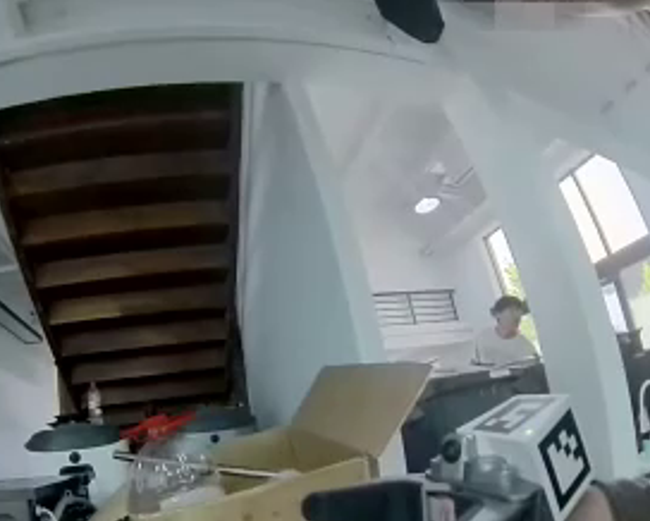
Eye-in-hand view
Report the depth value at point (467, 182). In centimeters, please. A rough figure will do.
253 centimeters.

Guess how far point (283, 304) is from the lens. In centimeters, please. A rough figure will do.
Approximately 183 centimeters.

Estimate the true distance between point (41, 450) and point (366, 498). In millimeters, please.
Straight line: 1647 millimeters.

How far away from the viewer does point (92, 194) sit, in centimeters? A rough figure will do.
Estimated at 168 centimeters.

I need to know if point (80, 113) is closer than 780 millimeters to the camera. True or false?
False.

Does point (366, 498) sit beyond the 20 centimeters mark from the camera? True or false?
True.

